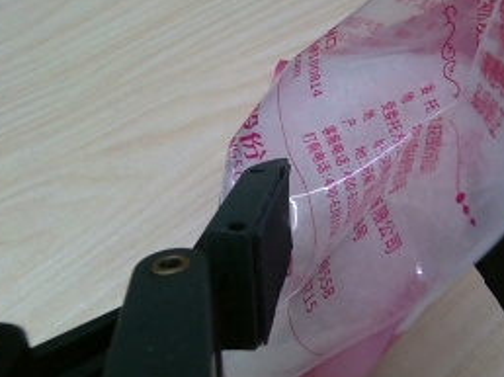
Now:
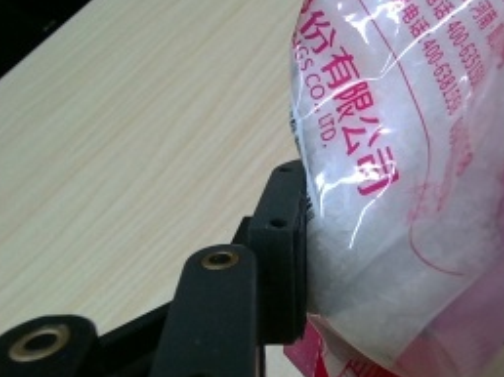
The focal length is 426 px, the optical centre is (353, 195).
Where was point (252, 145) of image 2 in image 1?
[161, 41]
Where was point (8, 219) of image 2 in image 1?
out of view
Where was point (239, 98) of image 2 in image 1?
out of view
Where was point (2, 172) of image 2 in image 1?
out of view
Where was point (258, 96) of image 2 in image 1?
[177, 0]
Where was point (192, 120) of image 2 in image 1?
[94, 2]
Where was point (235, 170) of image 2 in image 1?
[136, 58]
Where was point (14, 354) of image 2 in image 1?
on the gripper
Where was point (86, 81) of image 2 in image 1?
out of view
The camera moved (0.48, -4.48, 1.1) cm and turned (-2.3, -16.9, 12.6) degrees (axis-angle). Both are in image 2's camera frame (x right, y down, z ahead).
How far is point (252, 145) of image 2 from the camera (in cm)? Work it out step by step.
Same point in image 1: (161, 41)
Lens distortion: small
Corrected for the turn = (161, 41) rotated by (2.3, 16.9, -12.6) degrees = (268, 66)
Disparity in y = 66 - 145 = -79 px
Pixels from centre = 66 - 195 = -129 px
Depth = (focal length × move down - pixels from centre × move ahead) / disparity = (426 × (-4.48) - (-129) × 1.1) / (-79) = (-1908.48 - (-141.9)) / (-79) = -1766.58 / (-79) = 22.4 cm
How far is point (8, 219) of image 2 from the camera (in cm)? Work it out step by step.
Same point in image 1: out of view, so can't triangulate
Depth by eye ≈ 26.6 cm
